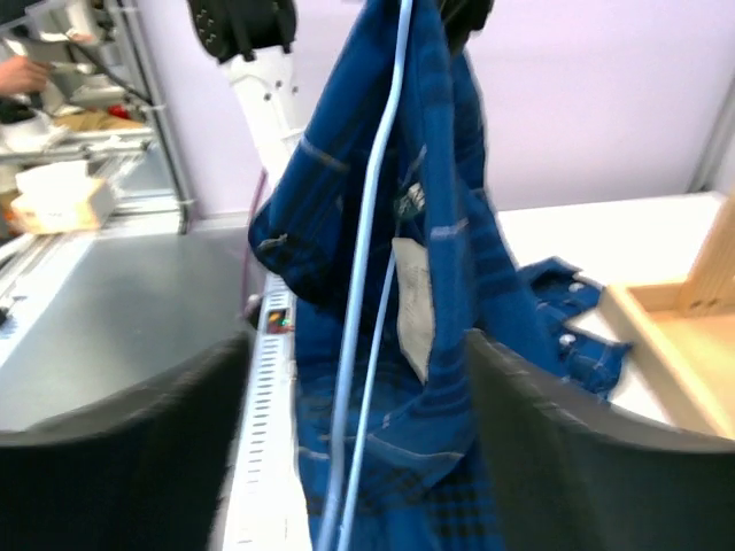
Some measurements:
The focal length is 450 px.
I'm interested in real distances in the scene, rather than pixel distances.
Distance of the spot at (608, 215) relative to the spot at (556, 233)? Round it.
Close to 5 inches.

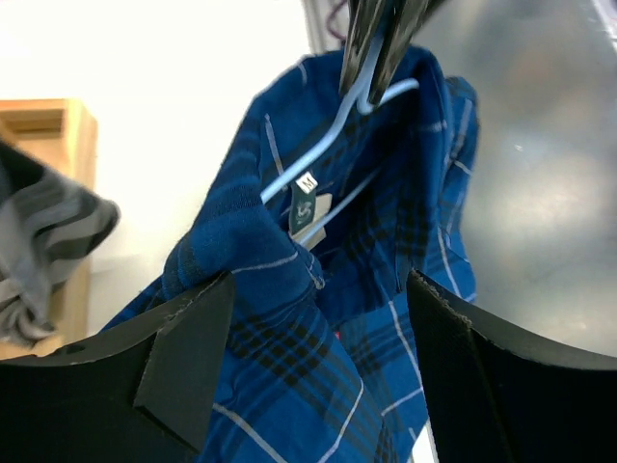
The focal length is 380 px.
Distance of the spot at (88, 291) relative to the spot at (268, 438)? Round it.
Close to 12 inches.

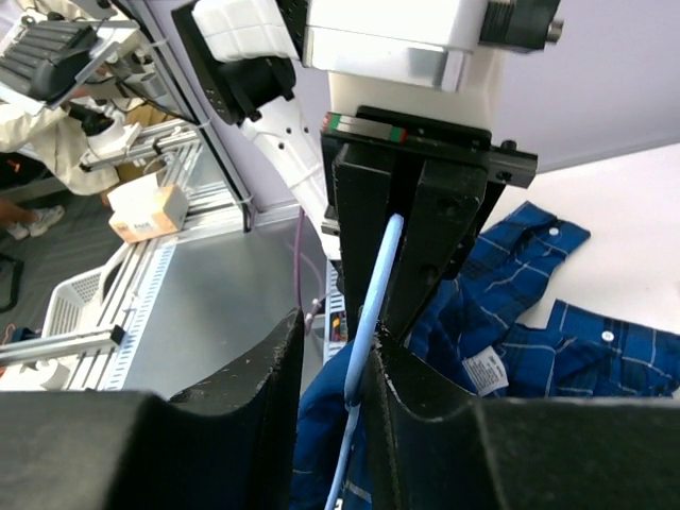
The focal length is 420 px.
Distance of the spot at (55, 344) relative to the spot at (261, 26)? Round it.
Close to 28 inches.

